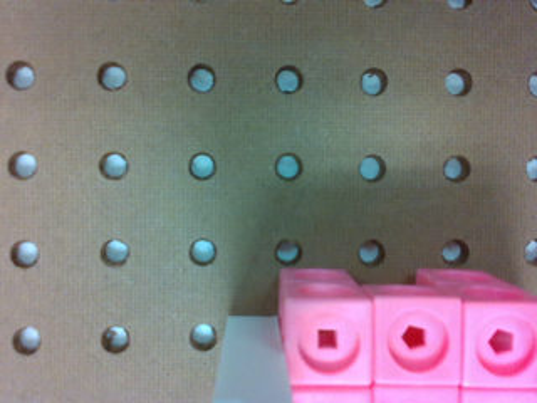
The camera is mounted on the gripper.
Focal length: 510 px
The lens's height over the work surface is 15.2 cm.
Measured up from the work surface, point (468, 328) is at 4.6 cm.
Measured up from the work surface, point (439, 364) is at 4.6 cm.
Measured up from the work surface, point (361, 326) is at 4.5 cm.
